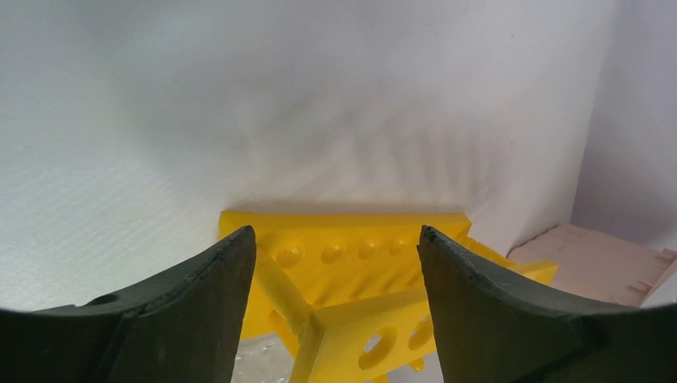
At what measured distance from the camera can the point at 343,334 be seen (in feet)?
0.41

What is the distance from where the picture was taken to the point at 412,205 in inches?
10.82

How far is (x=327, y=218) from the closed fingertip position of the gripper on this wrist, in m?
0.07

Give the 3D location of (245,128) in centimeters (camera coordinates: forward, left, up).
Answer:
(16.7, 4.6, 3.2)

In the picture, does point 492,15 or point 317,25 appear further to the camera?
point 492,15

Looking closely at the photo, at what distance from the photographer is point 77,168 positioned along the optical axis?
5.22 inches

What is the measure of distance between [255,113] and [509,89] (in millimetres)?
235

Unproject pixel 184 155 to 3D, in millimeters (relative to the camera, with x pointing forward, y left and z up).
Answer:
(155, 71, 17)

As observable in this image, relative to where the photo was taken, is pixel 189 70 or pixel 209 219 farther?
pixel 209 219

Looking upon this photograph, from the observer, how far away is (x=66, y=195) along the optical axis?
0.13 metres

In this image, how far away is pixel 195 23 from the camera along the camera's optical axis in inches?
5.43

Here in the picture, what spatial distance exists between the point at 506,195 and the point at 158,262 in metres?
0.34

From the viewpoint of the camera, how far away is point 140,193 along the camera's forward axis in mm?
150

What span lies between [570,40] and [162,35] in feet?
1.20

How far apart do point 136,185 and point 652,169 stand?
0.58 metres

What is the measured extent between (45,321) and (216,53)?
13.0cm

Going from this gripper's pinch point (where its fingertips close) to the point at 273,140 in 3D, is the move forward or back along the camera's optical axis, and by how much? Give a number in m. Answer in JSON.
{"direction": "forward", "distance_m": 0.030}

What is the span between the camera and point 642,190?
1.534 ft

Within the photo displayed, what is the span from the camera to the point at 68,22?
11.6 centimetres

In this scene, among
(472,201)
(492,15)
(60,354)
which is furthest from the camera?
(472,201)

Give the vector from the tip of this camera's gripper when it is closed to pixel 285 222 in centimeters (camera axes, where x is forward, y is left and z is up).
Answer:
(4.4, 2.9, 0.1)

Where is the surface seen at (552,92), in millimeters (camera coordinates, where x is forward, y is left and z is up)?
(349, -219, 103)

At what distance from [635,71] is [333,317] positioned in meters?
0.48

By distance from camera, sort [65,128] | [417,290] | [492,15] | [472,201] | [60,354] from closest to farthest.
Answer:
[60,354] < [65,128] < [417,290] < [492,15] < [472,201]

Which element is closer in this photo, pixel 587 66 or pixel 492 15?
pixel 492 15

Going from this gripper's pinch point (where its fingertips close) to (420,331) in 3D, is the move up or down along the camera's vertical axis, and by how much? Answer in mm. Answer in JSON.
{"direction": "down", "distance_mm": 50}

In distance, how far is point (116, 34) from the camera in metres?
0.12
